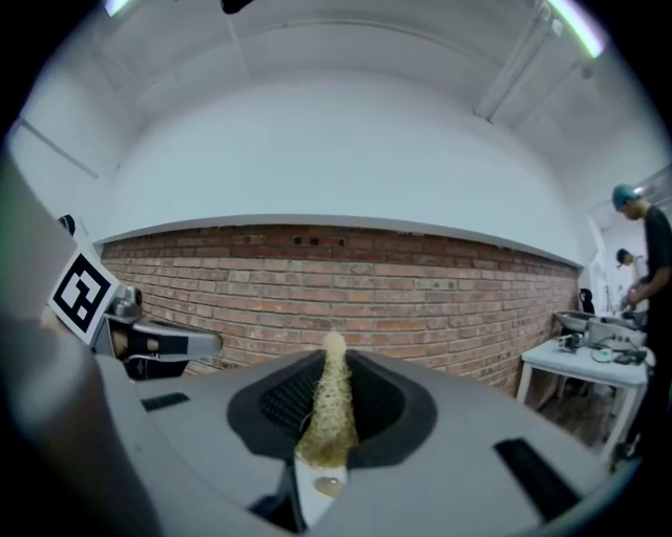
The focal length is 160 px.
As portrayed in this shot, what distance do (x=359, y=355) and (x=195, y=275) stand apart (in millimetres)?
902

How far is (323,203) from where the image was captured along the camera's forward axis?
1.858ft

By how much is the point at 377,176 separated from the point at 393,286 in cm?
47.5

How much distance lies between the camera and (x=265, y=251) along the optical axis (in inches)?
26.45

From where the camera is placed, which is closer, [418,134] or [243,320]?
[243,320]

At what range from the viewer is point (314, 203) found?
566 mm

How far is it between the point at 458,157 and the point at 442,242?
0.529 m

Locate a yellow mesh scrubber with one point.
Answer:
(328, 414)

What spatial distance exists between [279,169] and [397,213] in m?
0.526

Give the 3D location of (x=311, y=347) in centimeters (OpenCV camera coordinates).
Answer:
(-10.4, 31.4, 60.5)

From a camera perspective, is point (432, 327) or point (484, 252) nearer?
point (432, 327)

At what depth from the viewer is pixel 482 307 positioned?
65.4 centimetres

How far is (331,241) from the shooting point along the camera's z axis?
2.256 ft

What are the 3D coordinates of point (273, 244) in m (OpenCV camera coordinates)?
(-0.284, -0.116, 0.678)

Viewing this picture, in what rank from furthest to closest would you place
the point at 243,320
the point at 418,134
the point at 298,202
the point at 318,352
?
the point at 418,134, the point at 243,320, the point at 298,202, the point at 318,352

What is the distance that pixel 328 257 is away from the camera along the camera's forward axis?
675 mm

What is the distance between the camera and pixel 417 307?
2.124ft

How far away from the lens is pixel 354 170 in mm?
599
